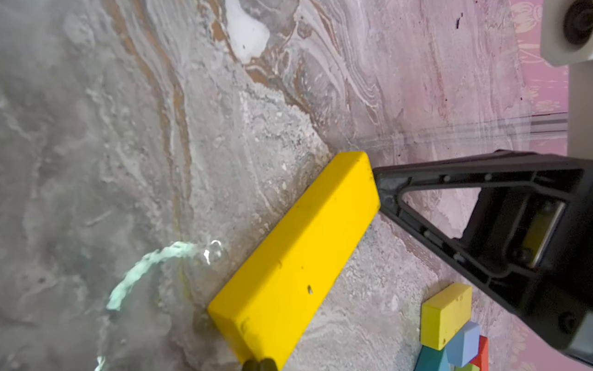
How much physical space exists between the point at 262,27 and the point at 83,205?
0.082m

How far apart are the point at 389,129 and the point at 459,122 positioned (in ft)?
0.487

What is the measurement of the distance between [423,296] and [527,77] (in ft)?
1.826

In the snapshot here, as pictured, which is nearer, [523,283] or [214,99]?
[214,99]

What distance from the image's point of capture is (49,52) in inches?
2.46

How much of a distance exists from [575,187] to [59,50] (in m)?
0.177

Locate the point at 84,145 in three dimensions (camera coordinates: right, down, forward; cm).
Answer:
(-5.0, -0.9, 6.8)

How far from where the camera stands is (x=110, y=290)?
0.237 feet

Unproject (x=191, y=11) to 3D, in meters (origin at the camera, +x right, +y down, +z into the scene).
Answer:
(-0.031, -0.048, 0.090)

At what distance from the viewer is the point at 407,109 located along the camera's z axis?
214mm

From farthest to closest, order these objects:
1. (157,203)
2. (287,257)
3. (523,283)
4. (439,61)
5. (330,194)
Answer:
(439,61) > (523,283) > (330,194) > (287,257) > (157,203)

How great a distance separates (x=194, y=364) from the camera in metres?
0.091

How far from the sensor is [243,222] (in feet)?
0.348

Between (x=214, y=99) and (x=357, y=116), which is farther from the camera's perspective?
(x=357, y=116)

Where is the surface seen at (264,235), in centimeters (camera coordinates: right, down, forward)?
(-1.2, 1.8, 11.5)

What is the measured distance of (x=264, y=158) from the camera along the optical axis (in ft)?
0.374

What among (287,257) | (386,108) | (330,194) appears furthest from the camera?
(386,108)

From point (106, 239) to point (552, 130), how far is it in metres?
0.877

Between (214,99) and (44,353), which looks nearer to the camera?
(44,353)

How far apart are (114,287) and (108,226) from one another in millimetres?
15

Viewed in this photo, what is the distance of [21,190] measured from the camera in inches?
2.31

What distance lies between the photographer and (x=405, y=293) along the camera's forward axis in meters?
0.221

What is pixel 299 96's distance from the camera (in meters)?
0.129
